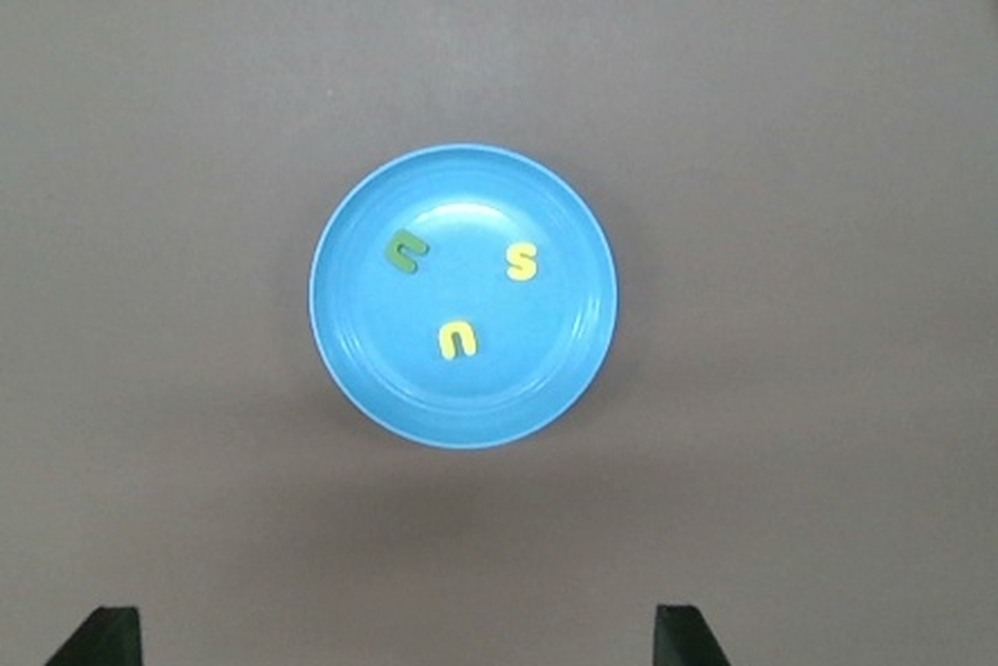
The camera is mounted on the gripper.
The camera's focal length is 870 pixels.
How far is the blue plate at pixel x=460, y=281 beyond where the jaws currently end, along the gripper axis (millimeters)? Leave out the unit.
415
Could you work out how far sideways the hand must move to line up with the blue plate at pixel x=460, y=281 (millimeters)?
13 to the right
